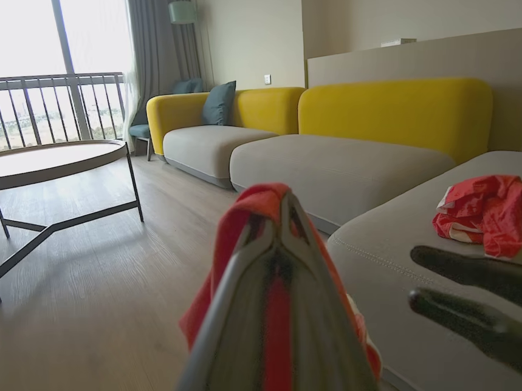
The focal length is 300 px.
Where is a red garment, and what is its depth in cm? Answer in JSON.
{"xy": [487, 215], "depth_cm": 52.7}
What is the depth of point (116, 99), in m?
3.230
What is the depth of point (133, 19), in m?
3.000
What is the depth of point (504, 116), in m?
1.375
